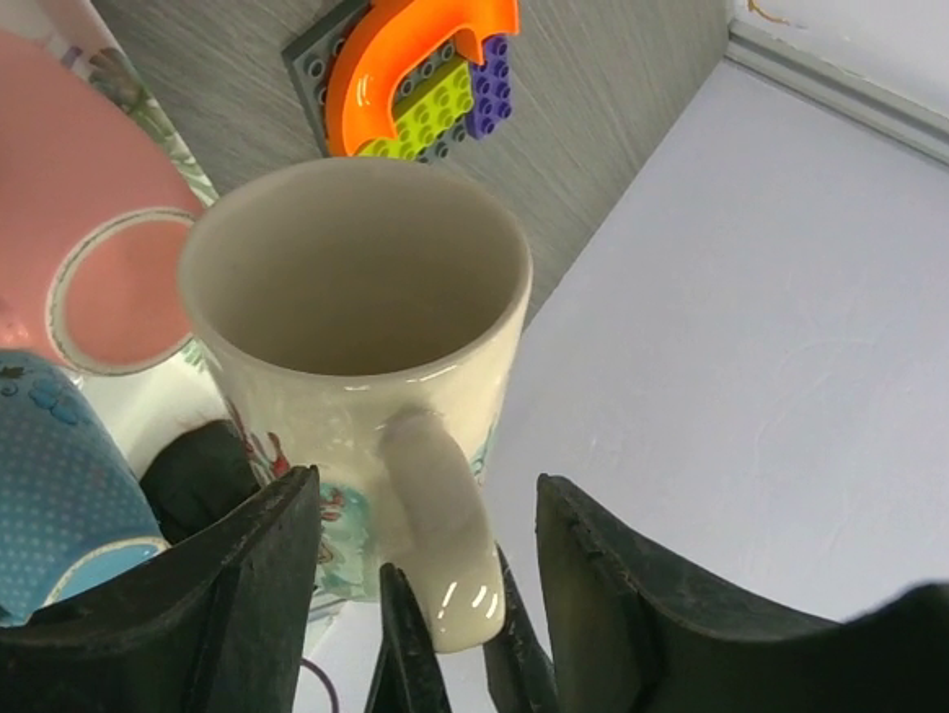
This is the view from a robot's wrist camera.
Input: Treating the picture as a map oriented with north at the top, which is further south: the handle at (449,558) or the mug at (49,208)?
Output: the handle
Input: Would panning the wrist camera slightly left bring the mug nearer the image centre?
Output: yes
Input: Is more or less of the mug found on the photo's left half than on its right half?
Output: more
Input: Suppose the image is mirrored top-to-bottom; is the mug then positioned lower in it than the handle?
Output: yes
